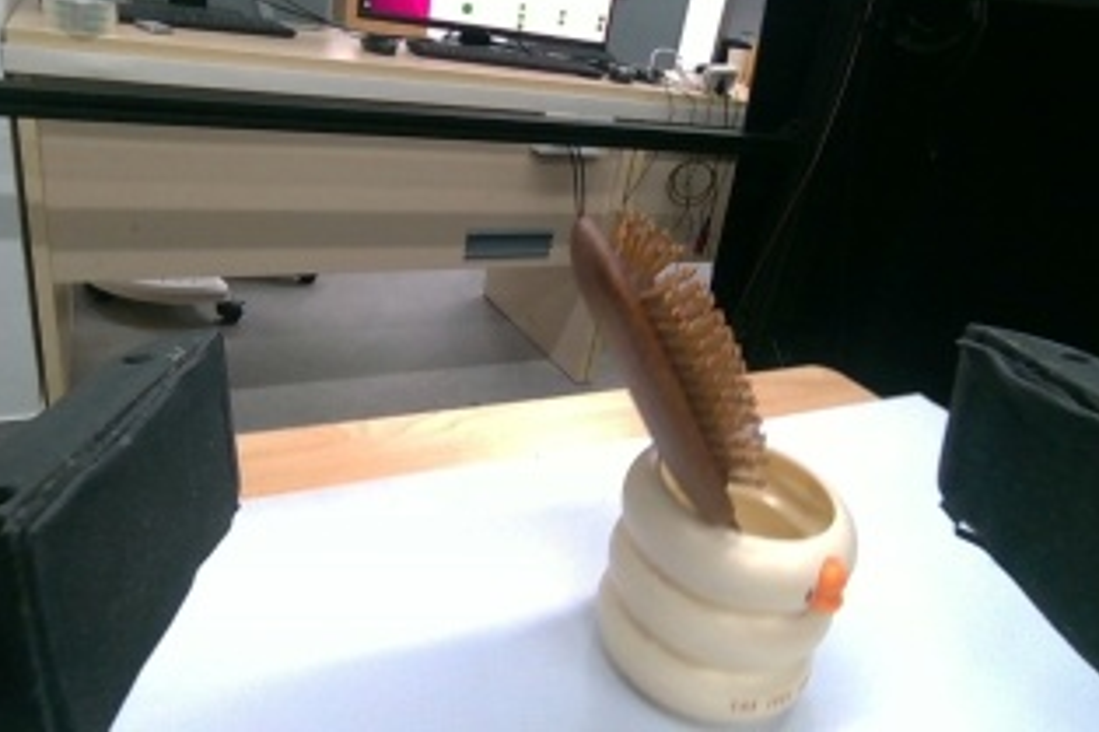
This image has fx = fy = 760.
Input: Sanity check: how long is the brown wooden hairbrush really? Answer in a sentence.
Output: Lengthwise, the brown wooden hairbrush comes in at around 0.105 meters.
Input: Can I get the width of the brown wooden hairbrush? Answer in a sentence.
Output: The brown wooden hairbrush is approximately 0.044 meters in width.
Input: what is distance of the brown wooden hairbrush to the camera
Answer in a sentence.
Output: The brown wooden hairbrush lies at roughly 0.262 meters from the camera.
